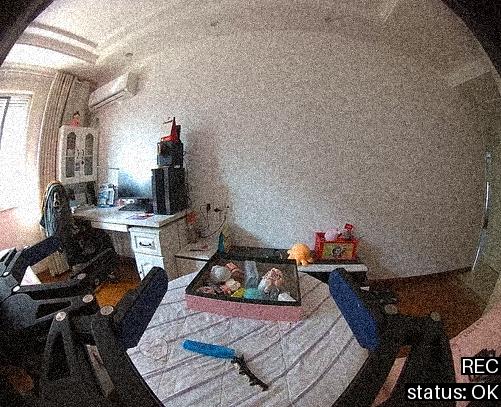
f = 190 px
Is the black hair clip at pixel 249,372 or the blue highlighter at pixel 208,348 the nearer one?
black hair clip
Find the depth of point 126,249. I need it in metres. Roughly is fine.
2.0
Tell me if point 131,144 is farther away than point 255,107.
yes
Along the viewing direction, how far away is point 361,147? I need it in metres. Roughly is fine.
1.4
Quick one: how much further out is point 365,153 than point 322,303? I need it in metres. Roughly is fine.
0.9
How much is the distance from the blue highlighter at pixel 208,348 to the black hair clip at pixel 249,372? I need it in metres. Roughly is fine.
0.1
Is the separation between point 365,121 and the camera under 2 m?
yes
